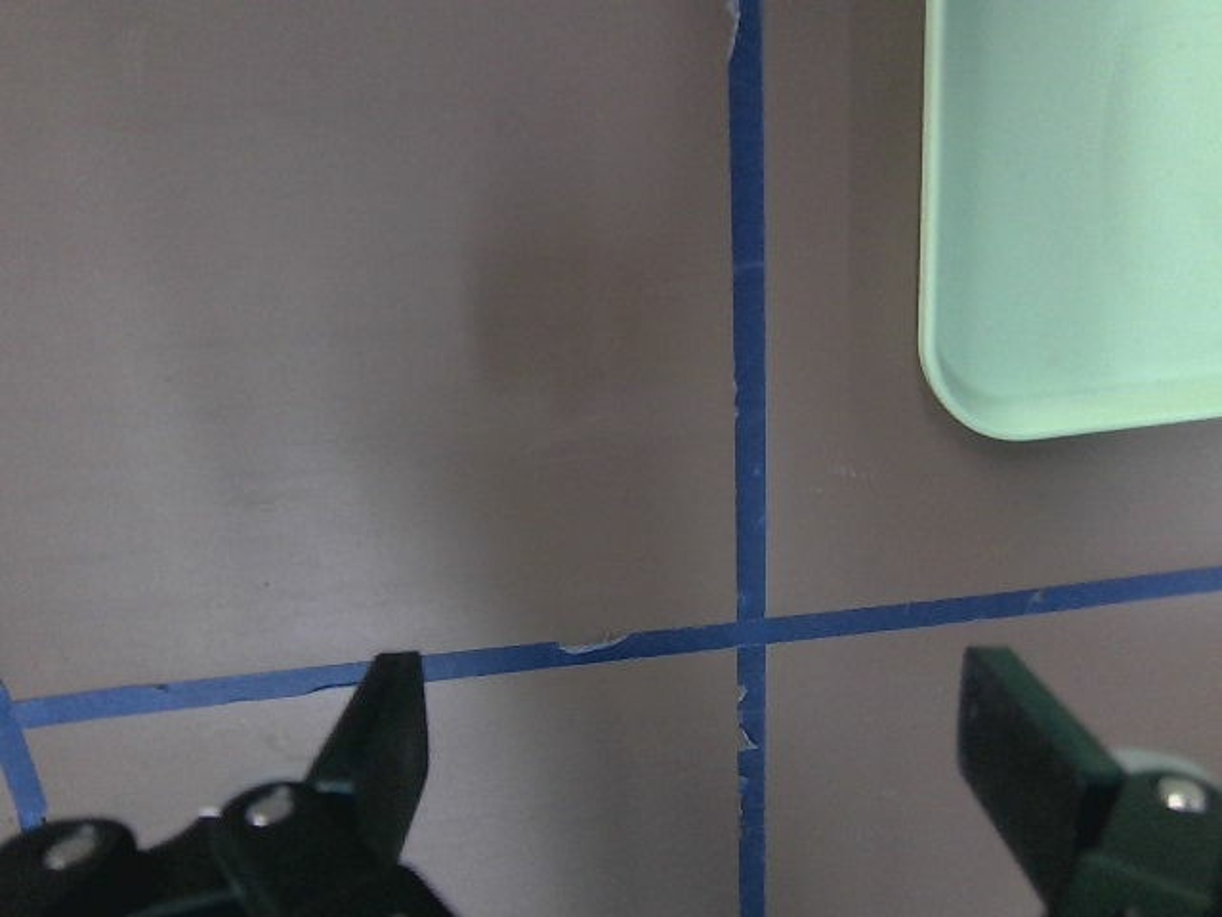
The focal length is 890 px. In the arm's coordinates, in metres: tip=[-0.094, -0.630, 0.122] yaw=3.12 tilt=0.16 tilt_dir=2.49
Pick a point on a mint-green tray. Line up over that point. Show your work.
Mint-green tray: at (1072, 209)
Where the gripper would land: (620, 466)
Error right in the image ≈ 0.135 m
Error up in the image ≈ 0.073 m
Image right, in the arm's axes = (cos(yaw), sin(yaw)) = (cos(3.12), sin(3.12)) = (-1.000, 0.022)
Image up, in the arm's axes = (-sin(yaw), cos(yaw)) = (-0.022, -1.000)
Move = error right · image right + error up · image up = 0.135 · (-1.000, 0.022) + 0.073 · (-0.022, -1.000) = (-0.137, -0.070) m
New position = tip + move = (-0.094, -0.630) + (-0.137, -0.070) = (-0.231, -0.700) m
Length of the move = √((-0.137)² + (-0.070)²) = 0.154 m
Lined up to begin with (within 0.02 m)? 0.154 ≥ 0.02, so no
